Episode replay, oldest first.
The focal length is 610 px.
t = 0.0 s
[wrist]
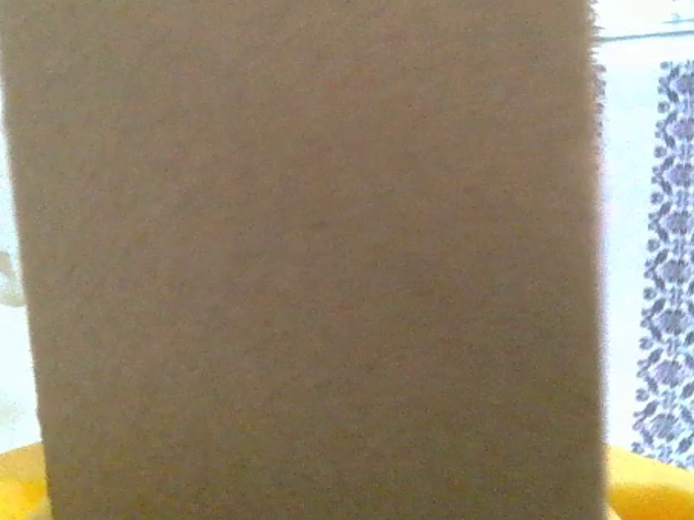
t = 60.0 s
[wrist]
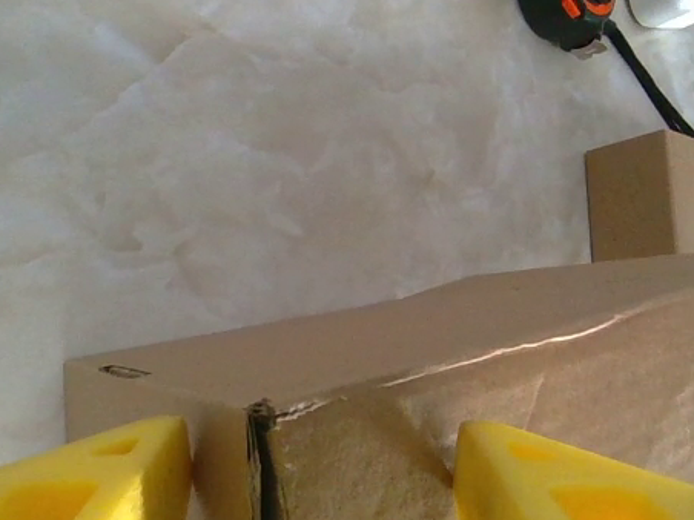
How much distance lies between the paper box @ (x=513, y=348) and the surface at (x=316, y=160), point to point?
177 millimetres.
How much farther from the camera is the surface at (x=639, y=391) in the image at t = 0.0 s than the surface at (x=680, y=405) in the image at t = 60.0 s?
579 millimetres.
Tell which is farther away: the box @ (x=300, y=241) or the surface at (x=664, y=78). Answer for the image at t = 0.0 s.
The surface at (x=664, y=78).
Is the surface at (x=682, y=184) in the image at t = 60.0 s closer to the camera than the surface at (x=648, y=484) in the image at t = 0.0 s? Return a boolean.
False
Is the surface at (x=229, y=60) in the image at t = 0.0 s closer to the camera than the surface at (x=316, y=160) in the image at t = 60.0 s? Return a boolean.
True
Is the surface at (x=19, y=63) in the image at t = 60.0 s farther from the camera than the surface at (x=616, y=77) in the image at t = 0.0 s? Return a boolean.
False
